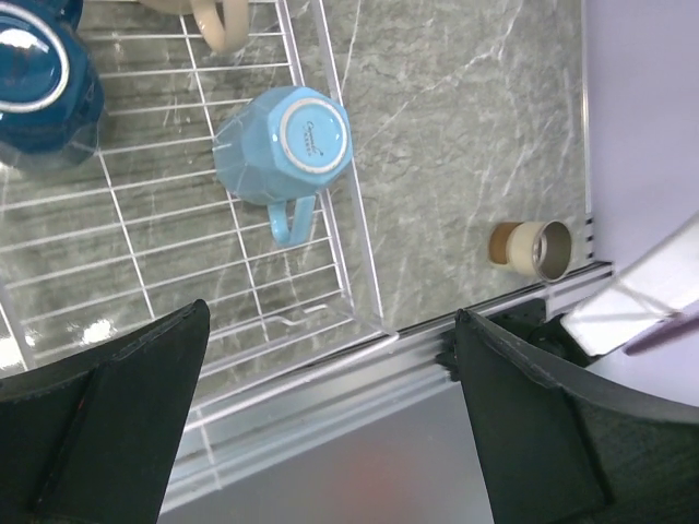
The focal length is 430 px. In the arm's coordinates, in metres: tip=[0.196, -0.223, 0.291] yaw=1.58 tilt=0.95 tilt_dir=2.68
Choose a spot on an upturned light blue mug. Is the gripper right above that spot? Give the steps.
Upturned light blue mug: pixel (285, 142)
Where the gripper would land: (181, 264)
Error right in the picture ≈ 0.035 m
Error up in the picture ≈ 0.085 m
Picture right, in the arm's axes = (cos(yaw), sin(yaw)) = (cos(1.58), sin(1.58)) = (-0.009, 1.000)
Picture up, in the arm's axes = (-sin(yaw), cos(yaw)) = (-1.000, -0.009)
Move = error right · picture right + error up · picture up = 0.035 · (-0.009, 1.000) + 0.085 · (-1.000, -0.009) = (-0.085, 0.034) m
New position = tip + move = (0.196, -0.223) + (-0.085, 0.034) = (0.111, -0.189) m
Length of the move = √((-0.085)² + 0.034²) = 0.092 m
Lined up (within 0.02 m)? 0.092 ≥ 0.02, so no
